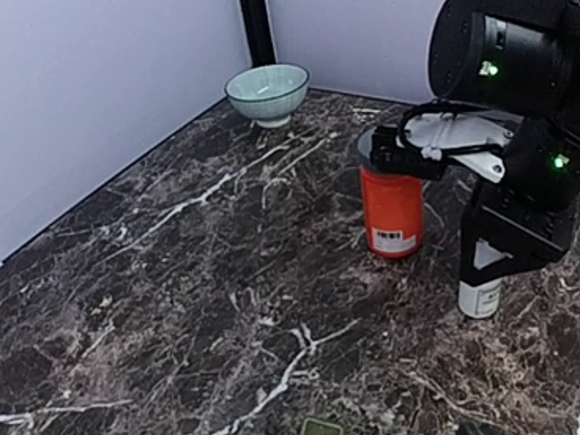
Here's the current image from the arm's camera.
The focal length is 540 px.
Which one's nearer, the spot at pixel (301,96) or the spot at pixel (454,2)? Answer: spot at pixel (454,2)
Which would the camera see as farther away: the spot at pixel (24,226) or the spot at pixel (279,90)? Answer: spot at pixel (279,90)
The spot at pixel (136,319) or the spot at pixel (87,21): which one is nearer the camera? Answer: spot at pixel (136,319)
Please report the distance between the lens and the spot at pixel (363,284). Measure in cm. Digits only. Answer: 47.0
